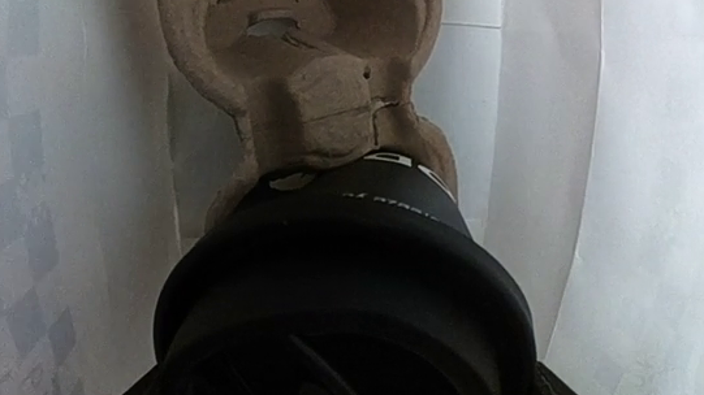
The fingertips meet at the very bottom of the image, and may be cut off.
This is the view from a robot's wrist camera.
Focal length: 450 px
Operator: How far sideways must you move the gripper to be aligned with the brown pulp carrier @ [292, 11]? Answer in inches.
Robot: Left 0.8 in
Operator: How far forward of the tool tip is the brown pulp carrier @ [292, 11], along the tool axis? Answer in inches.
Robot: Roughly 4.2 in
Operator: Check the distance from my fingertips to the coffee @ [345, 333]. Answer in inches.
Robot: Roughly 1.5 in
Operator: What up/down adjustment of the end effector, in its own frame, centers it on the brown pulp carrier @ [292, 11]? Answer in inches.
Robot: Up 2.8 in
